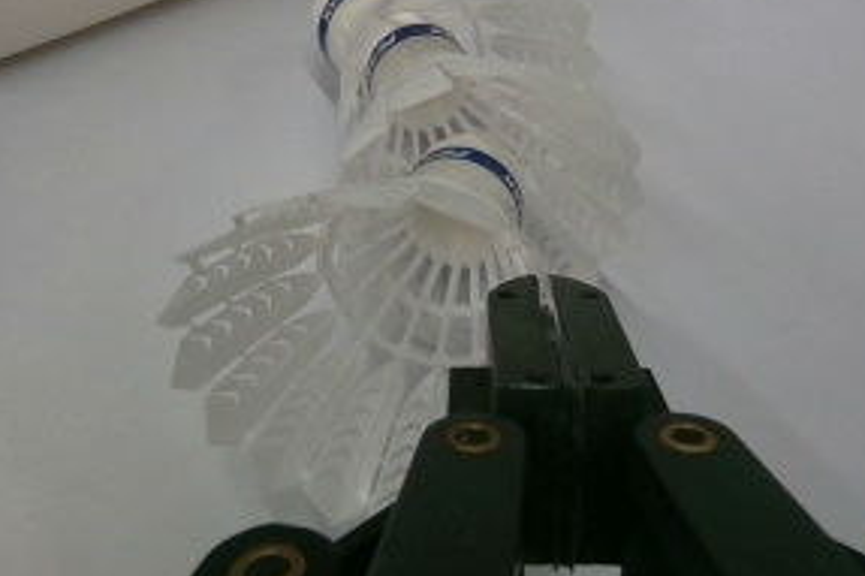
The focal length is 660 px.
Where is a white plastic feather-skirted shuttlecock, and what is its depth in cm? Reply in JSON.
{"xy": [354, 378], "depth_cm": 11.5}
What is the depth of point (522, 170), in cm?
12.7
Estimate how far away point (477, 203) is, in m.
0.107
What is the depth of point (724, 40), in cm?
19.6
